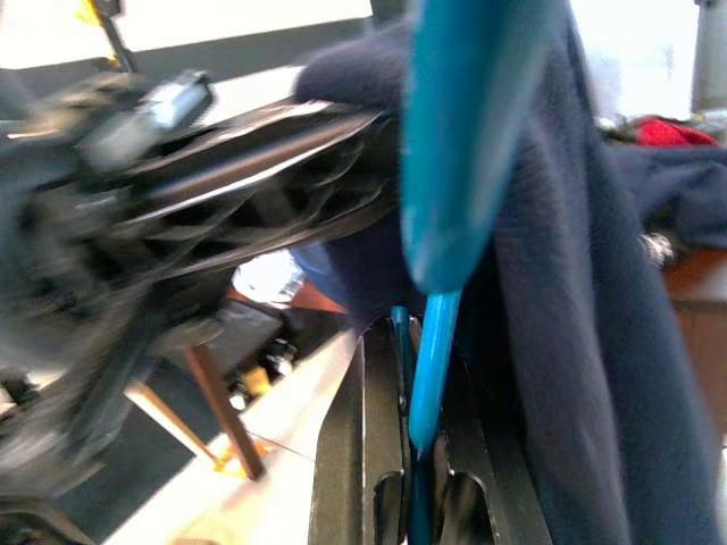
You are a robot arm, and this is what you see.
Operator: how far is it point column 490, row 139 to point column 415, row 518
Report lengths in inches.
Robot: 2.2
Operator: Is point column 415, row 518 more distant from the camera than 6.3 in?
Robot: no
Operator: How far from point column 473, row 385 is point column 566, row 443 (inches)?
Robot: 0.7
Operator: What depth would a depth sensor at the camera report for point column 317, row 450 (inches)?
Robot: 2.7
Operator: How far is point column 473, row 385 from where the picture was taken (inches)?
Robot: 2.9
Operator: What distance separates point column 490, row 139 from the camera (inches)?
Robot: 2.4
